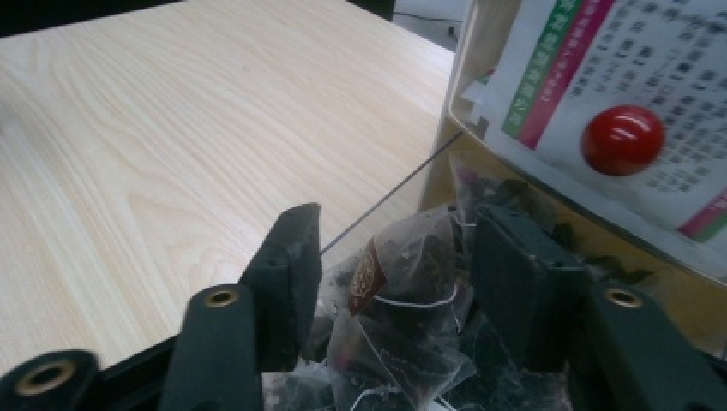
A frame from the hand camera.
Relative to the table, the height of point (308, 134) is 0 millimetres.
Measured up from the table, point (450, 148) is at 86 millimetres.
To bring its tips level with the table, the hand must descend 104 millimetres.
